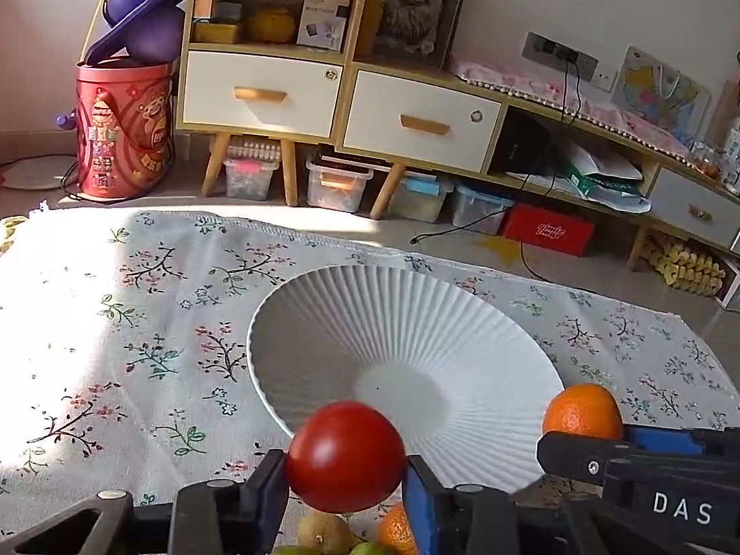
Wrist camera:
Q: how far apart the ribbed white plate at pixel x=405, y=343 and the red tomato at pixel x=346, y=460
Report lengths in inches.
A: About 9.2 inches, straight-line.
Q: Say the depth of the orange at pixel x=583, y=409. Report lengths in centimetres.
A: Maybe 19.6 centimetres.
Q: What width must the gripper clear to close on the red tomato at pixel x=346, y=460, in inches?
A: Just about 1.3 inches.
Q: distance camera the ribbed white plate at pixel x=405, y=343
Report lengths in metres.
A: Maybe 0.362 metres.
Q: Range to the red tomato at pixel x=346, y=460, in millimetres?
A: I'd estimate 136 millimetres.
